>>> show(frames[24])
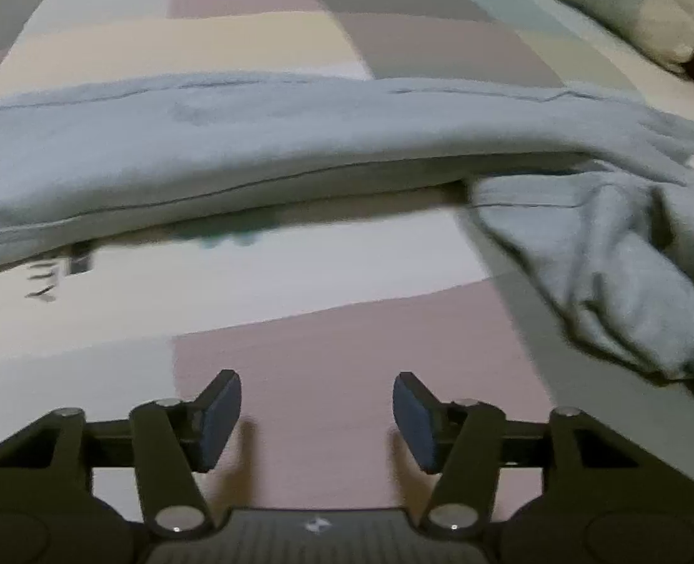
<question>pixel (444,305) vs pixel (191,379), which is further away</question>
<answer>Depth comparison of pixel (444,305) and pixel (191,379): the farther is pixel (444,305).</answer>
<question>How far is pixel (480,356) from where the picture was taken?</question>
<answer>Looking through the camera, pixel (480,356) is about 21.2 cm away.</answer>
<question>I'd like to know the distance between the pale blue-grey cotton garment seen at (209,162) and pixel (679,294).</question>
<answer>The direct distance between the pale blue-grey cotton garment seen at (209,162) and pixel (679,294) works out to 25.5 cm.</answer>
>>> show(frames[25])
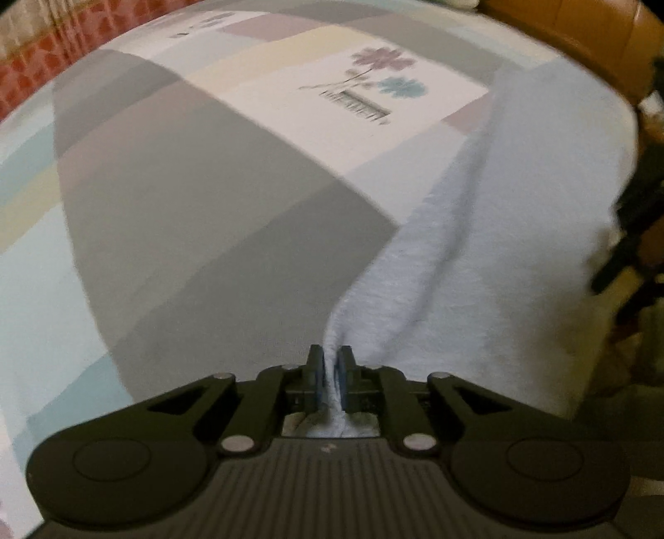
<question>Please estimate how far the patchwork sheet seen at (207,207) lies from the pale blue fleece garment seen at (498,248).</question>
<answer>The vector from the patchwork sheet seen at (207,207) to the pale blue fleece garment seen at (498,248) has a length of 25.6 cm.</answer>
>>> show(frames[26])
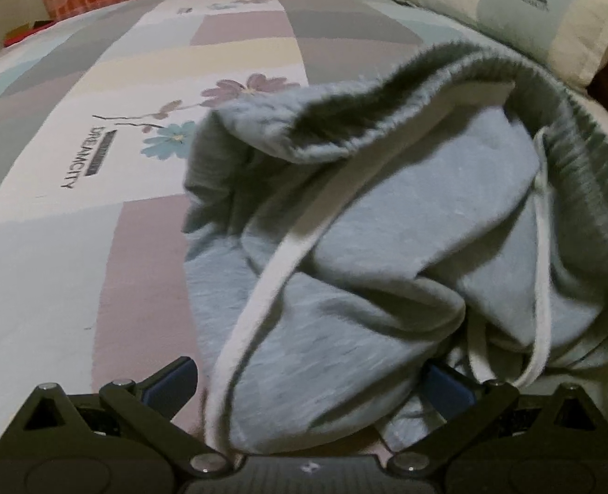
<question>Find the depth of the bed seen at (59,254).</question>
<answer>The bed seen at (59,254) appears at a camera distance of 21.3 cm.</answer>
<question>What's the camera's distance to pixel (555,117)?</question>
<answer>Pixel (555,117) is at a depth of 13.1 cm.</answer>
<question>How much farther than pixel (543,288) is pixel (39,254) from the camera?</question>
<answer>Taking pixel (543,288) as the reference, pixel (39,254) is farther away by 8.7 cm.</answer>
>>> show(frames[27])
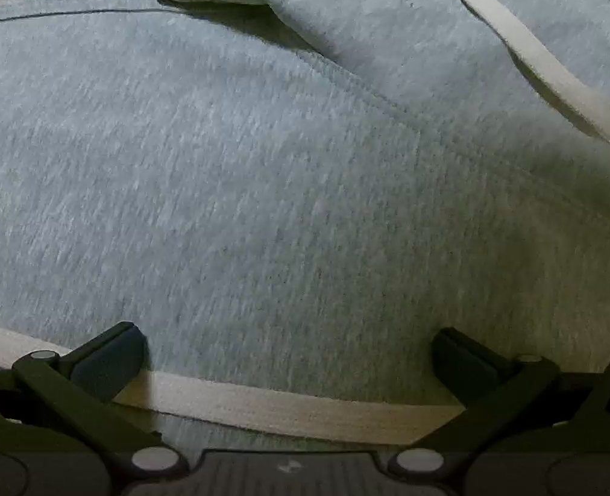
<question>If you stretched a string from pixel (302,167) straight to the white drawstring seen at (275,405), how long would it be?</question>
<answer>Pixel (302,167) and the white drawstring seen at (275,405) are 8.2 cm apart.</answer>
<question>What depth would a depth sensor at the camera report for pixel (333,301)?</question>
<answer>In this image, the depth of pixel (333,301) is roughly 14.2 cm.</answer>
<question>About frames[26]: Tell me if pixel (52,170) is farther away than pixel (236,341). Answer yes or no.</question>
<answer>yes</answer>
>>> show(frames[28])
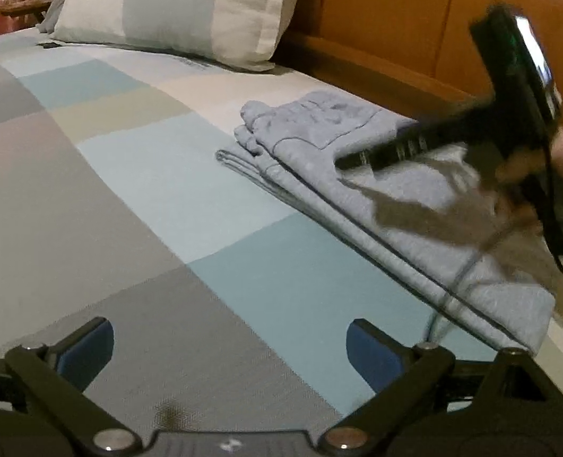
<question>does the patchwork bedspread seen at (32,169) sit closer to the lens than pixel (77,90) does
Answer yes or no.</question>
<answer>yes</answer>
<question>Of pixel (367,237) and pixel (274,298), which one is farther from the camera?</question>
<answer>Of pixel (274,298) and pixel (367,237), the more distant from the viewpoint is pixel (367,237).</answer>
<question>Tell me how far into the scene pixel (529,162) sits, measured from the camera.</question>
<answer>The distance between the lens and pixel (529,162) is 21.6 cm.</answer>
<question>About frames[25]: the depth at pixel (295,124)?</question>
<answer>The distance from the camera to pixel (295,124) is 31.2 cm.</answer>
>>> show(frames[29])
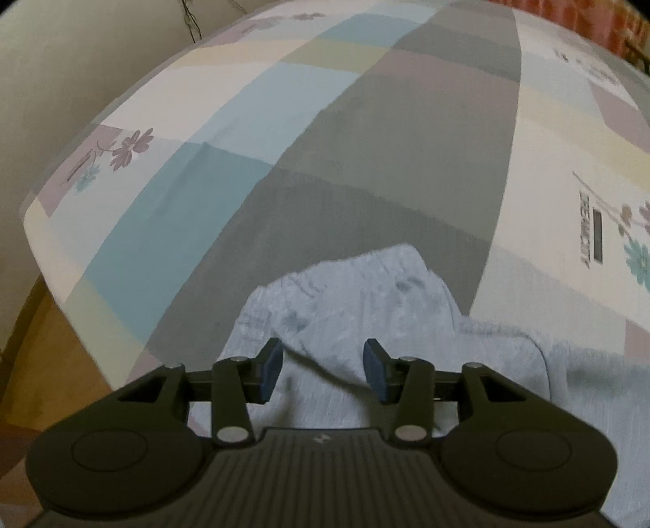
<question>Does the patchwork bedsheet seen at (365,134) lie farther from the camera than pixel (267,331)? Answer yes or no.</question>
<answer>yes</answer>
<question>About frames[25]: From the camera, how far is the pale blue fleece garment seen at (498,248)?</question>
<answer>From the lens, the pale blue fleece garment seen at (498,248) is about 23.3 cm away.</answer>
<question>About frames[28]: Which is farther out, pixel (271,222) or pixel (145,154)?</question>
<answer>Of pixel (271,222) and pixel (145,154), the more remote from the camera is pixel (145,154).</answer>
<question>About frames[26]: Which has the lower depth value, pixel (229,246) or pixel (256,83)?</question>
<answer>Looking at pixel (229,246) and pixel (256,83), what sits nearer the lens is pixel (229,246).</answer>
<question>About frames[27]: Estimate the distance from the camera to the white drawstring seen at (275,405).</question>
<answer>The z-distance from the camera to the white drawstring seen at (275,405) is 12.8 cm.</answer>
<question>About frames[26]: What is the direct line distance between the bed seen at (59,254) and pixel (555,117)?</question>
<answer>Between the bed seen at (59,254) and pixel (555,117), the distance is 32.2 cm.</answer>
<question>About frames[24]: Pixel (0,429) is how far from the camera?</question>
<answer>The distance between the lens and pixel (0,429) is 14.9 cm.</answer>
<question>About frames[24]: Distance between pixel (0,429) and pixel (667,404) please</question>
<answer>As the crow flies, pixel (0,429) to pixel (667,404) is 32.5 cm.</answer>
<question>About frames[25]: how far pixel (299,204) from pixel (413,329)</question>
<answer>Pixel (413,329) lies at a distance from pixel (299,204) of about 14.1 cm.</answer>
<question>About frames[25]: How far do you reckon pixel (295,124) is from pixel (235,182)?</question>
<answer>The distance from pixel (295,124) to pixel (235,182) is 10.4 cm.</answer>
